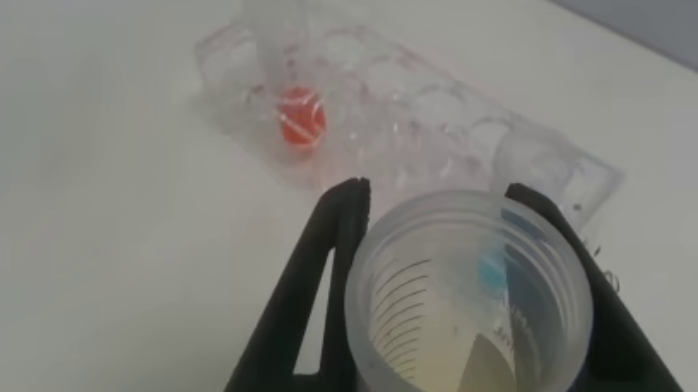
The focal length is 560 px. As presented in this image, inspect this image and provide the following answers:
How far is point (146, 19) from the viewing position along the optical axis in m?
0.488

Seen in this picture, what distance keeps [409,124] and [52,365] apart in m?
0.241

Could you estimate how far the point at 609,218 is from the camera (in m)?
0.329

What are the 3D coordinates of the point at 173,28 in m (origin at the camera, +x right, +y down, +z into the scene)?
(-0.143, -0.138, 0.478)

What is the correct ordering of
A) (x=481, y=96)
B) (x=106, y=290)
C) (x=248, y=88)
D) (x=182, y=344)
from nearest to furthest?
(x=182, y=344)
(x=106, y=290)
(x=481, y=96)
(x=248, y=88)

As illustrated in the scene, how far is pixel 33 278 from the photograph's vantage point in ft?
1.144

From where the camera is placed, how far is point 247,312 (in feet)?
1.046

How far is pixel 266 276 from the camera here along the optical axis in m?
0.331

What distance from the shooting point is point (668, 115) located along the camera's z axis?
370mm

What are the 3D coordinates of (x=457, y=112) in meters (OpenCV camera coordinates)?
(0.063, -0.048, 0.318)

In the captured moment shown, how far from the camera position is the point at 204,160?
0.389 m

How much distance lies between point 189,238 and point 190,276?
27 mm

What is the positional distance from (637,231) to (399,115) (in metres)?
0.159

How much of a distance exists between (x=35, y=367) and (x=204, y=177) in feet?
0.486

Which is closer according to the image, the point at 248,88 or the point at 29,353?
the point at 29,353

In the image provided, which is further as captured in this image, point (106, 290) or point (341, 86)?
point (106, 290)

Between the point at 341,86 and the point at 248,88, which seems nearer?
the point at 341,86

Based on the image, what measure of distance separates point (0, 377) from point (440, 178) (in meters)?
0.271

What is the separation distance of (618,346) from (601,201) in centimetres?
28.3

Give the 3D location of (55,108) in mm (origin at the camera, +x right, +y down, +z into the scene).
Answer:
(-218, -65, 435)

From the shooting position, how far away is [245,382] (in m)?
0.077

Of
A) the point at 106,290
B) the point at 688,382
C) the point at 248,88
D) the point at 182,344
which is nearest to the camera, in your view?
the point at 688,382

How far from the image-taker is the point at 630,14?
40.1 centimetres
